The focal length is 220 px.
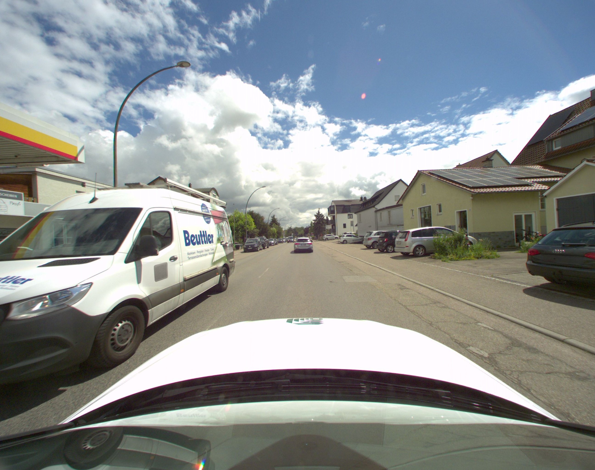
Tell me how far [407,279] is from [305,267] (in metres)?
4.58

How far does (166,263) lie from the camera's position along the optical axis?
3.81 metres

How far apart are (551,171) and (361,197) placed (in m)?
55.3

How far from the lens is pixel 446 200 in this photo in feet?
54.0

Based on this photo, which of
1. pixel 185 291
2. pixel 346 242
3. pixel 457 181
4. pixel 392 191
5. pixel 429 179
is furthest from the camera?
pixel 392 191

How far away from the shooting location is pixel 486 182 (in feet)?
47.7

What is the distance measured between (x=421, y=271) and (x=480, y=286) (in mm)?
2541

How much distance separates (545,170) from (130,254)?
82.6 feet

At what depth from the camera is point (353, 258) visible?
569 inches

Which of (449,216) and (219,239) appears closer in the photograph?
(219,239)

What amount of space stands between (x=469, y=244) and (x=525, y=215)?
7666 mm

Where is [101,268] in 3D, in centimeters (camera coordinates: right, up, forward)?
(-251, -43, 279)

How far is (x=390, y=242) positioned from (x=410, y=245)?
127 inches

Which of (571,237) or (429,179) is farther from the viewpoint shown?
(429,179)

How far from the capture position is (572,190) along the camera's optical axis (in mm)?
8971

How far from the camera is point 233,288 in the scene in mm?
6599

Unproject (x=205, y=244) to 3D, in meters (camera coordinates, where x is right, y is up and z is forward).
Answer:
(-2.35, -0.26, 5.42)

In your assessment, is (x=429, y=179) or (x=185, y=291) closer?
(x=185, y=291)

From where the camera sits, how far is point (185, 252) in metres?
4.45

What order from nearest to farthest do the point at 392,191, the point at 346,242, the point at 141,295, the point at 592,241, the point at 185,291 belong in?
1. the point at 141,295
2. the point at 185,291
3. the point at 592,241
4. the point at 346,242
5. the point at 392,191

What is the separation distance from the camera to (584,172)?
8.55 metres

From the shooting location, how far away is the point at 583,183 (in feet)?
28.3

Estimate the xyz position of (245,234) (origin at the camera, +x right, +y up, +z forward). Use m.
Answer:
(-10.29, -0.14, 40.86)
